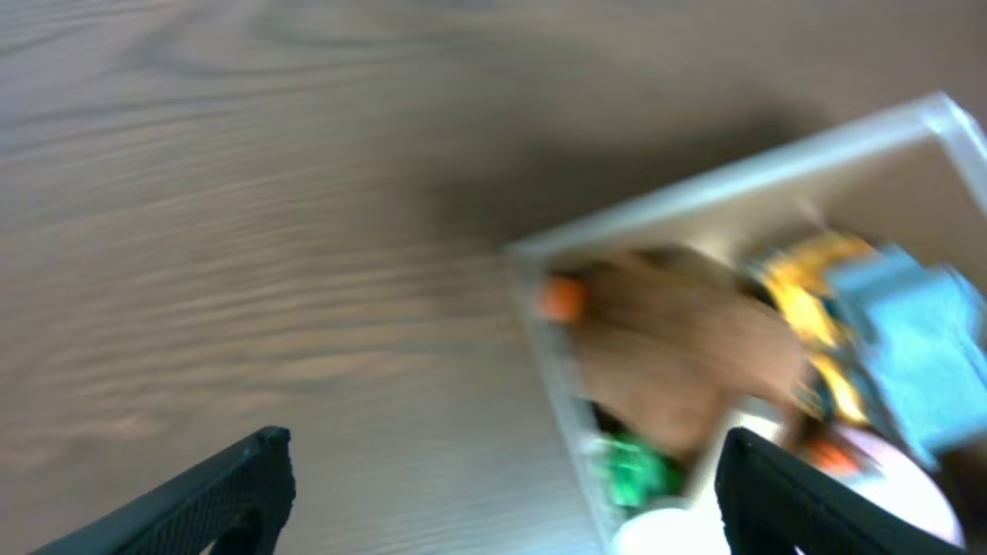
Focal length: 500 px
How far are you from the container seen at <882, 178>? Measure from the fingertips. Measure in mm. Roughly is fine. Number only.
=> 241
